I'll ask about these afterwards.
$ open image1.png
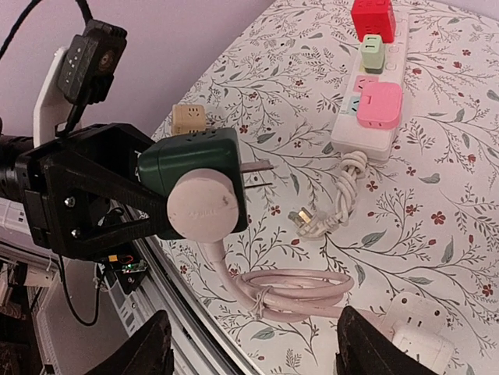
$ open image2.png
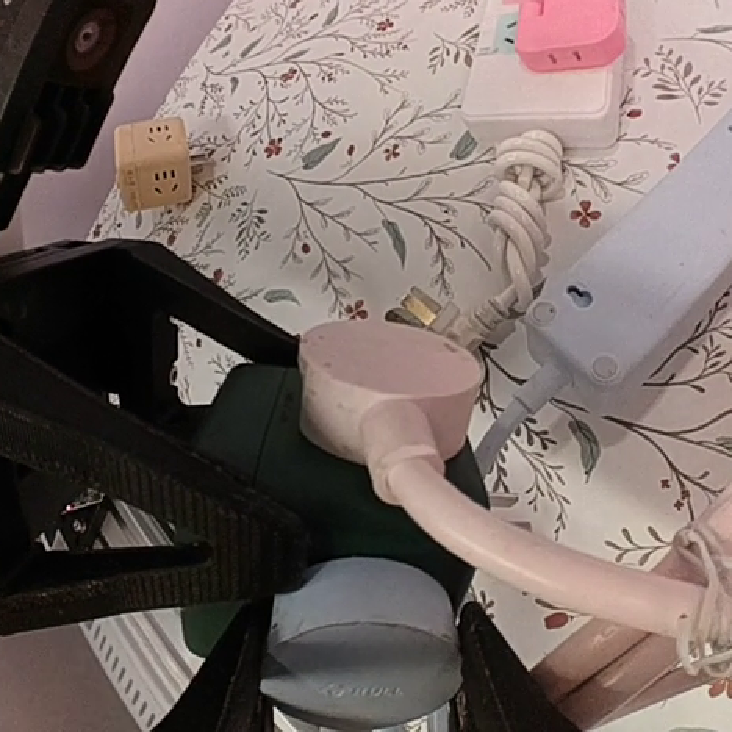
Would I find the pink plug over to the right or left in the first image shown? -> Right
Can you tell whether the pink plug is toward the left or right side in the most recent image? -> Right
